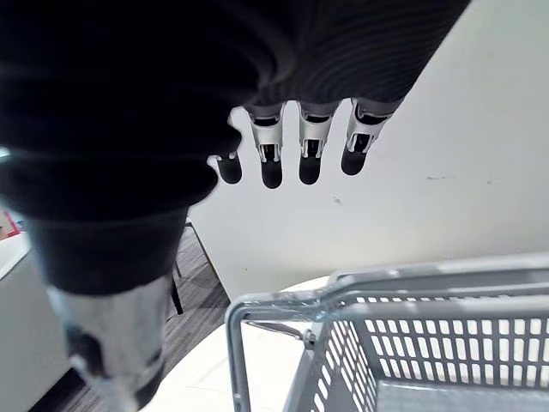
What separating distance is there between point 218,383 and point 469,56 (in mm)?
595

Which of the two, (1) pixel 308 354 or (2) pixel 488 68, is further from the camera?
(2) pixel 488 68

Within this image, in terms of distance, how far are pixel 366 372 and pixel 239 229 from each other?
36.5 centimetres

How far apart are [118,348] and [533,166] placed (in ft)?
1.71

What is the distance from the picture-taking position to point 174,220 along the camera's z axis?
2.37 inches

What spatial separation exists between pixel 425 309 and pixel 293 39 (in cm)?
19.0

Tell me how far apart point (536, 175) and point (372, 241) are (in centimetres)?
24.7

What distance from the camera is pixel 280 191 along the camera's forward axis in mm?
522

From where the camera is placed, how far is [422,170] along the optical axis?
419mm

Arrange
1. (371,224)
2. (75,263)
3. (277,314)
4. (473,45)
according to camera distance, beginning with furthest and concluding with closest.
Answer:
(371,224)
(473,45)
(277,314)
(75,263)

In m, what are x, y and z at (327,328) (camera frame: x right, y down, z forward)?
(0.057, 0.109, 0.255)

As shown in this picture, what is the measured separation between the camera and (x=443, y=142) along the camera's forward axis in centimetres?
39.5

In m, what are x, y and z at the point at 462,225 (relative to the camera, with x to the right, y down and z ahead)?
(0.316, 0.015, 0.428)

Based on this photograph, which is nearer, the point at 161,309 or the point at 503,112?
the point at 161,309

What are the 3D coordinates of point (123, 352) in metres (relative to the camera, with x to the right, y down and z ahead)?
(-0.037, 0.035, 0.067)

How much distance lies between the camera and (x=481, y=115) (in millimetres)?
366

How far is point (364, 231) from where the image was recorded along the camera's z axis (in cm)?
49.1

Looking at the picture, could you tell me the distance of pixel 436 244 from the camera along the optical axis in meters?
0.45

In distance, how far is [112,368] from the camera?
6.7 cm

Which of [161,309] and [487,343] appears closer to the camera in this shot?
[161,309]

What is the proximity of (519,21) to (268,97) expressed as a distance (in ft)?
1.43

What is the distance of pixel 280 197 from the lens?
0.53 m

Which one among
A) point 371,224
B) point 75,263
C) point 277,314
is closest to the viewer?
point 75,263
